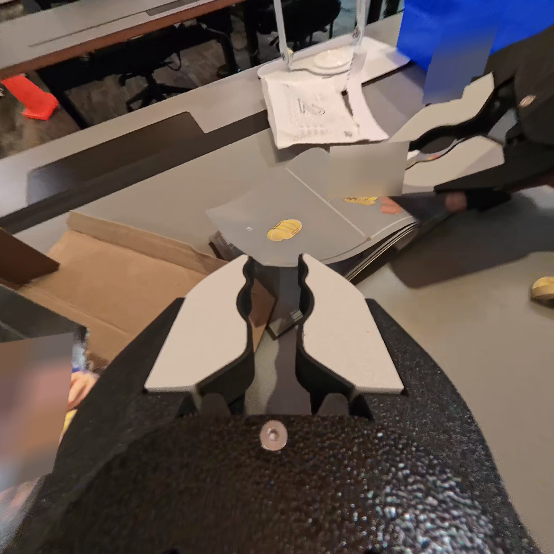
The depth of pixel [448, 261] is 209 mm.
The distance between the lens and pixel [112, 355] is 197 mm.
Pixel [110, 136] lies at roughly 367 mm from the camera.
